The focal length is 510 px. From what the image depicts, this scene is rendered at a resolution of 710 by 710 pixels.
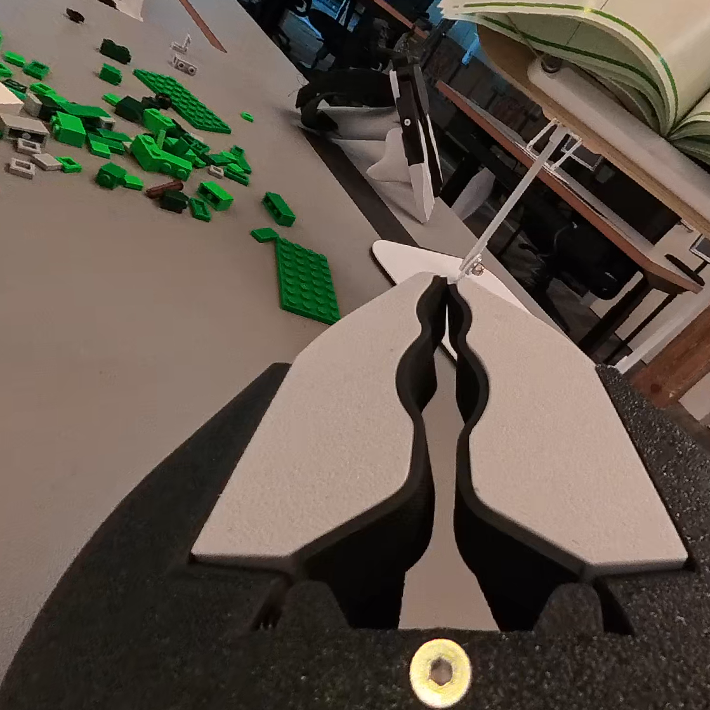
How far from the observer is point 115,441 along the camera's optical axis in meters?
0.169

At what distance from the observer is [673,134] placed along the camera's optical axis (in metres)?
0.244

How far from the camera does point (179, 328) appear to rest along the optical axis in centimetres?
21.5

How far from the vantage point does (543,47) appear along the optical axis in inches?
10.39

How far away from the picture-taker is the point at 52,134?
270mm

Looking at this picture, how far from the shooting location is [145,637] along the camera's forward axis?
0.063 meters

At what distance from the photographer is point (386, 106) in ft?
1.554

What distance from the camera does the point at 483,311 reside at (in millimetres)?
106

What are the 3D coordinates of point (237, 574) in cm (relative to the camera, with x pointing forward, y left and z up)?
(6.7, 1.3, -2.6)

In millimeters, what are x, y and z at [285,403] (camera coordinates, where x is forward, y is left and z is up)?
(90, 10, -8)

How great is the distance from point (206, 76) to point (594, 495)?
0.491m

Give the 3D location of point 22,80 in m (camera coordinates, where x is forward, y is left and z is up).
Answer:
(0.292, 0.168, 0.144)

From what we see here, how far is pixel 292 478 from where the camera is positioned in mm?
77

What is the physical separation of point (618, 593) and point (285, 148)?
43.3 centimetres
